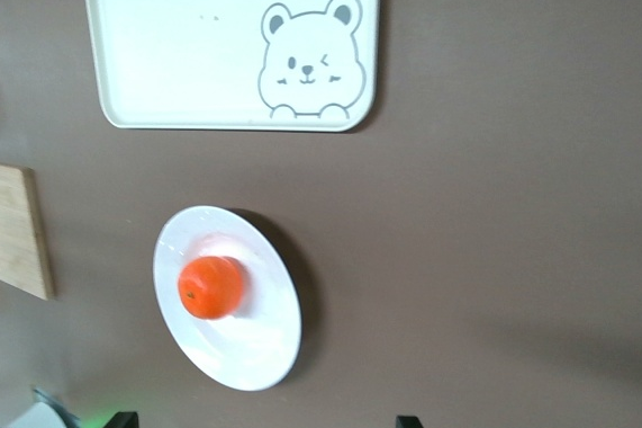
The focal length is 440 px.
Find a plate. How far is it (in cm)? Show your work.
Location: (258, 344)
Edge pixels: (183, 210), (271, 386)
Apparent size = √((271 − 183)² + (386 − 210)²) = 197 px
Physical size ≈ 22.3 cm
Distance = focal length × physical size ÷ apparent size = 440 × 22.3 ÷ 197 = 49.8 cm
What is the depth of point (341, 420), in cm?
50.2
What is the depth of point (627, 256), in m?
0.308
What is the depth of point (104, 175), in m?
0.618
